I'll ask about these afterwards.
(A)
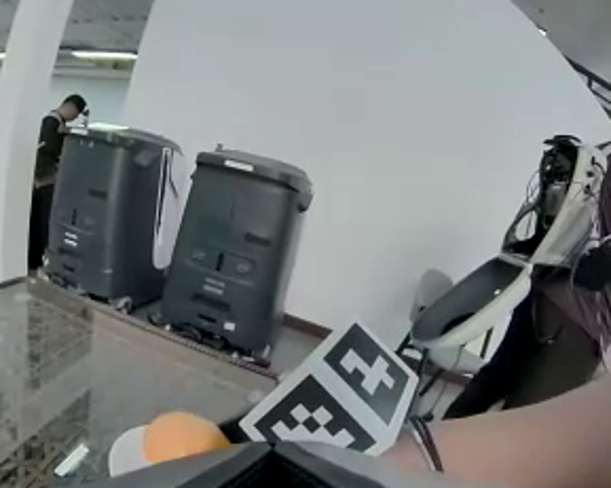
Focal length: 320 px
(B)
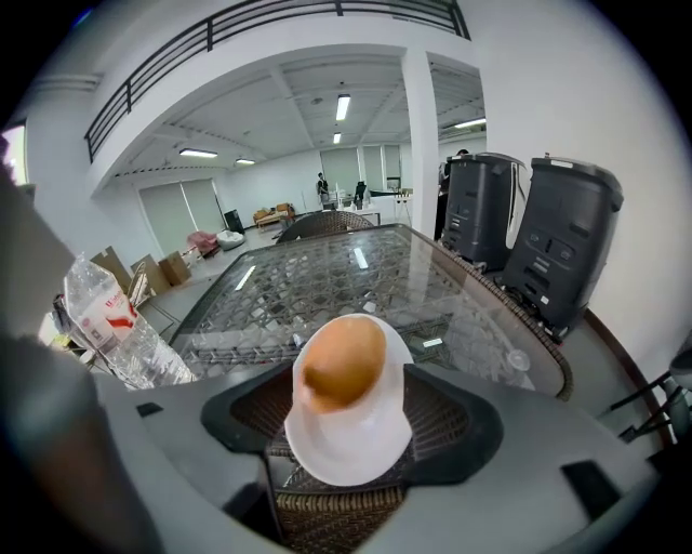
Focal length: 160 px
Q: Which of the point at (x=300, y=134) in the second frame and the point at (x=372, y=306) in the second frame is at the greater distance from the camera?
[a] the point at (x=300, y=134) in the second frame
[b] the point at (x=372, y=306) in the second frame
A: a
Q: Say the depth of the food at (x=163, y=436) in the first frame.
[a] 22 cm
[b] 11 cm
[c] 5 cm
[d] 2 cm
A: a
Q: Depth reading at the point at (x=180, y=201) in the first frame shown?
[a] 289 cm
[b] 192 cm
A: b
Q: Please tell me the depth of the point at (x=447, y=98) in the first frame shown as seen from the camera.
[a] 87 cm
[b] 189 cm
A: b
